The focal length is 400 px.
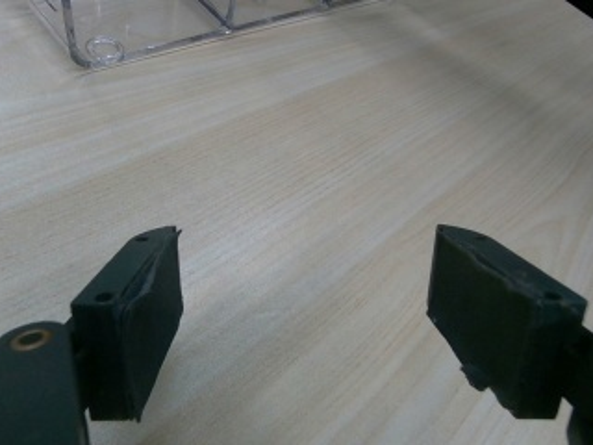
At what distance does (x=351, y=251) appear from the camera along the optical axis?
158 millimetres

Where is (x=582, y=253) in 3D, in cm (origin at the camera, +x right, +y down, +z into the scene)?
(13.9, 1.5, 20.3)

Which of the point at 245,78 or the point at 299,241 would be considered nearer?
the point at 299,241

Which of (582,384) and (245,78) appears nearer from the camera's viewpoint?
(582,384)

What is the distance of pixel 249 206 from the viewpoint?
15.5 cm

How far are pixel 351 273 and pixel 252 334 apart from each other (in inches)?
1.80

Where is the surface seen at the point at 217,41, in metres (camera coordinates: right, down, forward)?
(-0.041, -0.093, 0.205)

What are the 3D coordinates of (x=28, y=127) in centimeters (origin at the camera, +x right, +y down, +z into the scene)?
(-9.9, -3.5, 14.2)

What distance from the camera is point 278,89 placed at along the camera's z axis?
0.655 feet

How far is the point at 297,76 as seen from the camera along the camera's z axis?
8.28 inches

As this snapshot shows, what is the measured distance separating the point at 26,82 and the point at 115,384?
14.3 cm

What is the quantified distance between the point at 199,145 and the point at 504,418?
0.150 metres

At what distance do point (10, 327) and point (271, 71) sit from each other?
6.31 inches

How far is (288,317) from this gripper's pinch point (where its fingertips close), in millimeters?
32

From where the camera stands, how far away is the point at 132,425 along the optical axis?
103 mm

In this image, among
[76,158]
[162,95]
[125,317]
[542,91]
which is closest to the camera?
[125,317]

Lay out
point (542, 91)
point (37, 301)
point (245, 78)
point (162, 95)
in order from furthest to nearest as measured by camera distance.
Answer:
point (542, 91)
point (245, 78)
point (162, 95)
point (37, 301)

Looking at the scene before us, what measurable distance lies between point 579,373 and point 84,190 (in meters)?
0.143

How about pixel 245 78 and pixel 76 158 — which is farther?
pixel 245 78

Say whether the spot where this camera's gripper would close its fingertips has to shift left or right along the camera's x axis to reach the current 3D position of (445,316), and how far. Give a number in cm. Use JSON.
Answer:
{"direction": "right", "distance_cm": 3.1}

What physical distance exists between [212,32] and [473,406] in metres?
0.203

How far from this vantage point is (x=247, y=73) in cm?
19.9

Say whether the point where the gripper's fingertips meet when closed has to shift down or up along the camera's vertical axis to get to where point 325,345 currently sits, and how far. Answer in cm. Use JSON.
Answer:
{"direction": "down", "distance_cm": 3.3}

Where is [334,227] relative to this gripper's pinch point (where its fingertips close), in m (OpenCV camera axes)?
(0.012, -0.006, 0.049)

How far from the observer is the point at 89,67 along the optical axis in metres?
0.168

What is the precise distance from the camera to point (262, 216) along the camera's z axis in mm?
154

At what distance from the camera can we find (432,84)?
0.815ft
